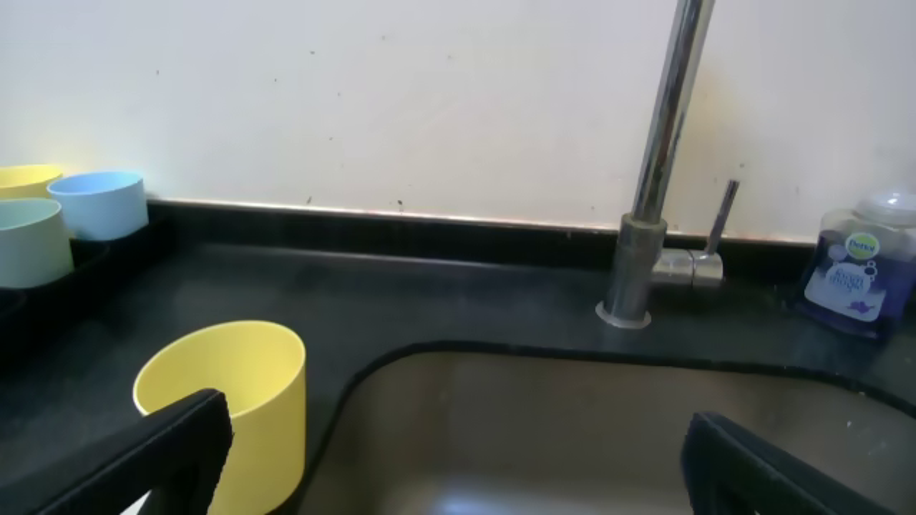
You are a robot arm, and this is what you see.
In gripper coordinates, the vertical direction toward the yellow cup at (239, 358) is down.
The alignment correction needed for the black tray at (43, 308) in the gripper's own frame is 33 cm left and 13 cm down.
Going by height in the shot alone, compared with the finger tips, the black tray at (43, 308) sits higher.
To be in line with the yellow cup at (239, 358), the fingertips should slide 12 cm left.
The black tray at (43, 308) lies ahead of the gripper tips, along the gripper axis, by 22 cm.
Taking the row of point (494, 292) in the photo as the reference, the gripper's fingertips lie below it.
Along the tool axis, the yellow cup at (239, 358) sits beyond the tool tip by 13 cm.
